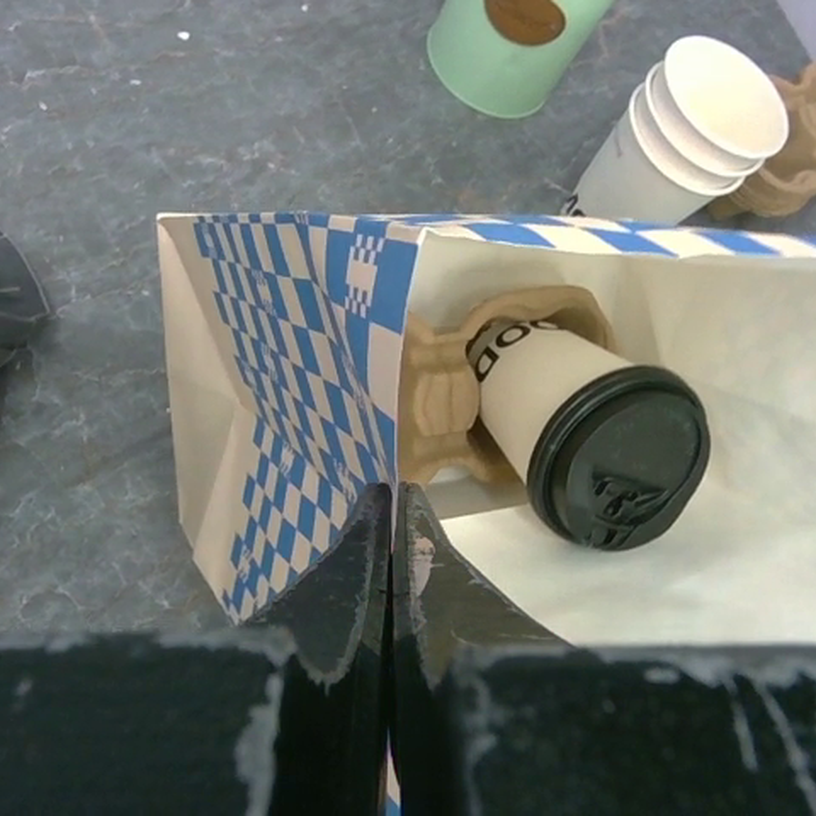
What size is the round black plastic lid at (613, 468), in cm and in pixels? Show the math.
Actual size: about 8.3 cm
Opposite edges: (562, 536), (680, 380)
Size in the image = sqrt((680 - 562)^2 + (536 - 380)^2) = 196 px
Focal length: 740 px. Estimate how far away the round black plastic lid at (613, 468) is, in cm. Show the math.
Depth = focal length * actual size / size in the image = 740 * 8.3 / 196 = 31.3 cm
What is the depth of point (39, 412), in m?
0.375
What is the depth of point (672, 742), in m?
0.031
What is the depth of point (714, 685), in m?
0.032
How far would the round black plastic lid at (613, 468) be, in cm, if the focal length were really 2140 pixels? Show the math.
Depth = focal length * actual size / size in the image = 2140 * 8.3 / 196 = 90.6 cm
